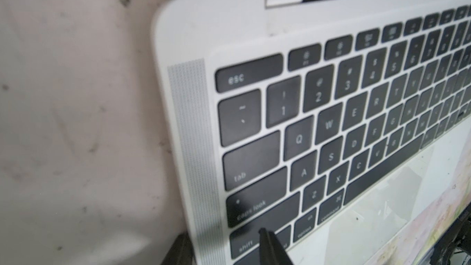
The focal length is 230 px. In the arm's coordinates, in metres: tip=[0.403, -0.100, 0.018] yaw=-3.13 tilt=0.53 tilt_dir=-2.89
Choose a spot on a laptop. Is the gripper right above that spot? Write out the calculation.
Laptop: pixel (330, 42)
Spot straight below the gripper: (225, 246)
Error right in the picture ≈ 0.043 m
Error up in the picture ≈ 0.074 m
Picture right, in the arm's axes = (cos(yaw), sin(yaw)) = (cos(-3.13), sin(-3.13)) = (-1.000, -0.012)
Picture up, in the arm's axes = (-sin(yaw), cos(yaw)) = (0.012, -1.000)
Move = error right × picture right + error up × picture up = 0.043 × (-1.000, -0.012) + 0.074 × (0.012, -1.000) = (-0.042, -0.075) m
Goal = tip + move = (0.403, -0.100) + (-0.042, -0.075) = (0.361, -0.175) m
Distance to move = √((-0.042)² + (-0.075)²) = 0.086 m
Lined up (within 0.02 m)? 0.086 ≥ 0.02, so no
